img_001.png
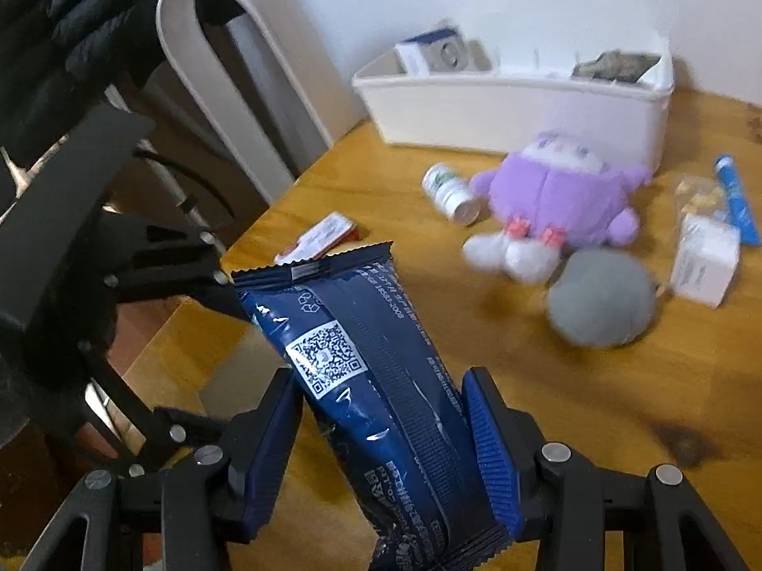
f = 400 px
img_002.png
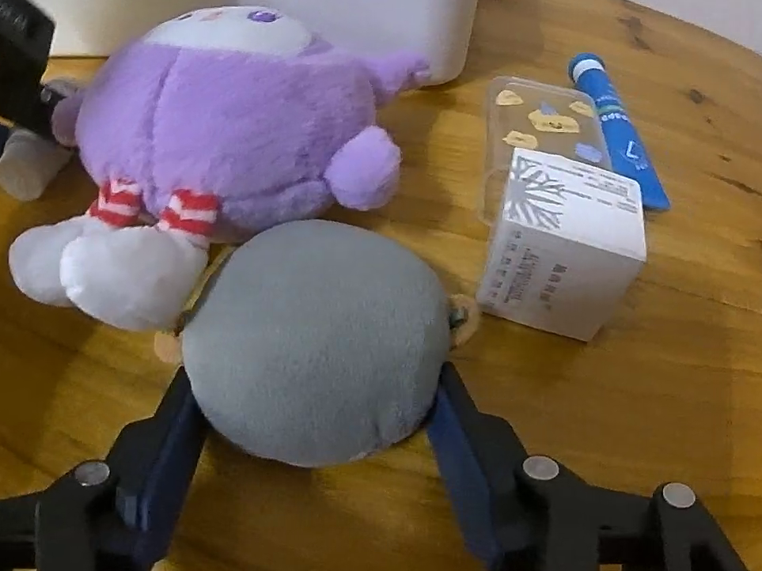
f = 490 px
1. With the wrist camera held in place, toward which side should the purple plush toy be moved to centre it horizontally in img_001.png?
Left.
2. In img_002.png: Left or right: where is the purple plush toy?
Left.
